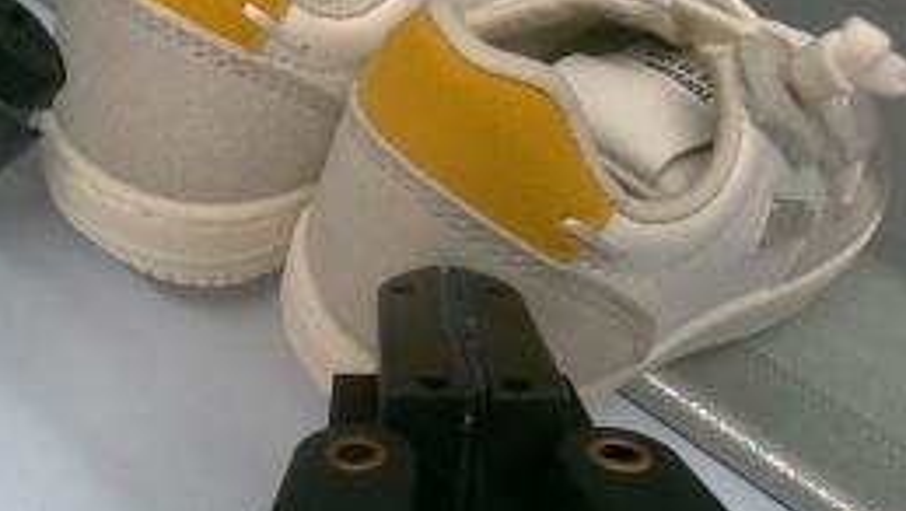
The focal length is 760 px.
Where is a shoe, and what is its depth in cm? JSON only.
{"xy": [683, 152], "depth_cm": 10.2}
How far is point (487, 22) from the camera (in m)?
0.11
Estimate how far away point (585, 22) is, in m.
0.11
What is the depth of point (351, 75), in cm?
12.8
